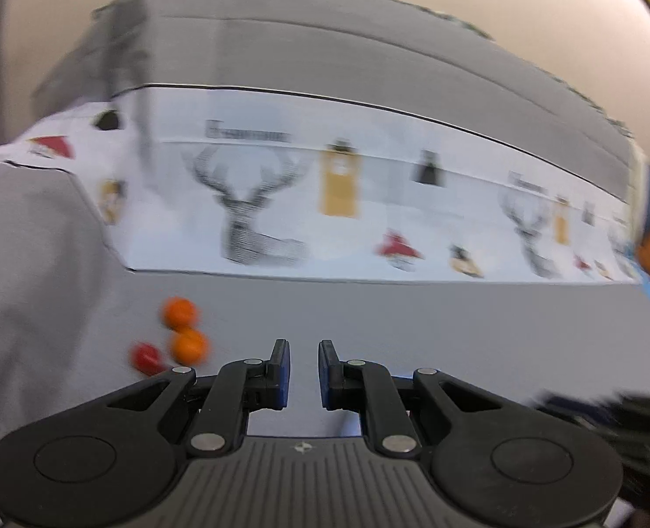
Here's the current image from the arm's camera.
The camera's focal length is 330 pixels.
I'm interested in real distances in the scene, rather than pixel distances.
Q: distance between the point at (315, 321) and the point at (89, 320)?
Answer:
268 millimetres
depth of the point at (388, 350)
Answer:
375 millimetres
The point at (31, 223) vs the point at (78, 177): is the first one nearer the camera? (Y/N)
Answer:
Y
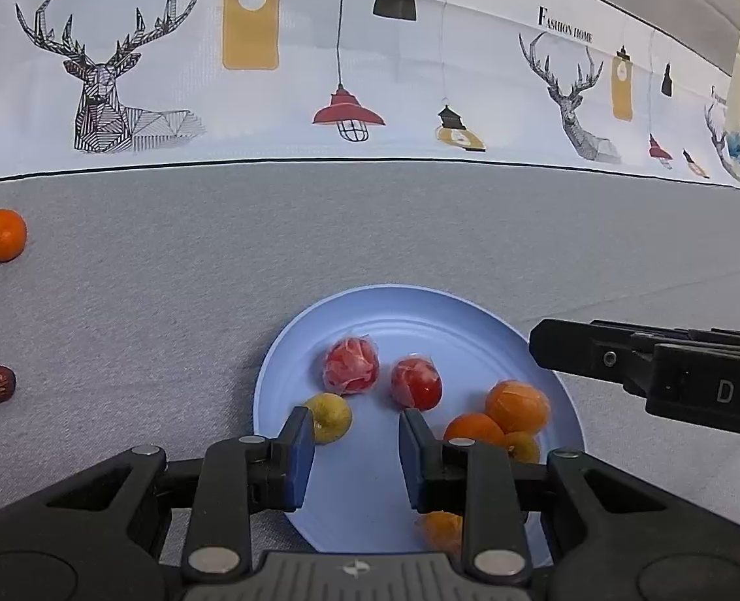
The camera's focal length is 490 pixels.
Q: distance between the point at (686, 571) and the point at (412, 589)?
Answer:
39 millimetres
depth of the point at (477, 199)
Answer:
465 millimetres
The point at (264, 232) vs the point at (538, 426): is the first one nearer the camera? (Y/N)
Answer:
N
